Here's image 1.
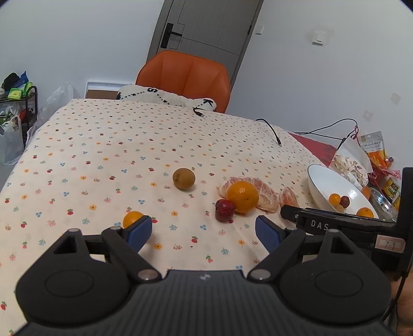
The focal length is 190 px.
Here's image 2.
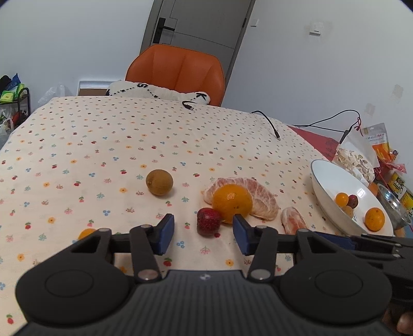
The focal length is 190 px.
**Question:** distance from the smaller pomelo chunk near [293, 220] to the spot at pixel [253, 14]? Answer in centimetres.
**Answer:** 195.1

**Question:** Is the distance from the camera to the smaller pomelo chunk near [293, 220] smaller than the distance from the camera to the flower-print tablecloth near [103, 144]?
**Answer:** Yes

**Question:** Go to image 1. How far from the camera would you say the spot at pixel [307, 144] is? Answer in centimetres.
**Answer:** 67.3

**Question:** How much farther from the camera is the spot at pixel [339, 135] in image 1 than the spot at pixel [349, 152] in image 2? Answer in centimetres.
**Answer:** 44.7

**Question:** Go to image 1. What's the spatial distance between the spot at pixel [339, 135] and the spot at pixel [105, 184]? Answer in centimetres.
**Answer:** 112.7

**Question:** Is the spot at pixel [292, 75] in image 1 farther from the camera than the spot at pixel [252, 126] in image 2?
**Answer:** Yes

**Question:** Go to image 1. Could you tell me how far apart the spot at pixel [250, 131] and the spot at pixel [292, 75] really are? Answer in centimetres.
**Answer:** 98.3

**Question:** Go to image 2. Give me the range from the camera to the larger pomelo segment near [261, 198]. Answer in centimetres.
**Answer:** 21.6

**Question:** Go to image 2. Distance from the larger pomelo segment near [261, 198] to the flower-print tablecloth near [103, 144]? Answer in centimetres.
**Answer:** 21.9

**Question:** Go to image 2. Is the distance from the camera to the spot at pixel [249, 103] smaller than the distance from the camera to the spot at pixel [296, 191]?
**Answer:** No

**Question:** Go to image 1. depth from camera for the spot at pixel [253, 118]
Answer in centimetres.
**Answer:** 157.0

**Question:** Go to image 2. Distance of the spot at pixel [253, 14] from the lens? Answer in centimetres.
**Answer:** 131.4

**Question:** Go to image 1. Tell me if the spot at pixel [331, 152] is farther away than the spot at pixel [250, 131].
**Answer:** Yes

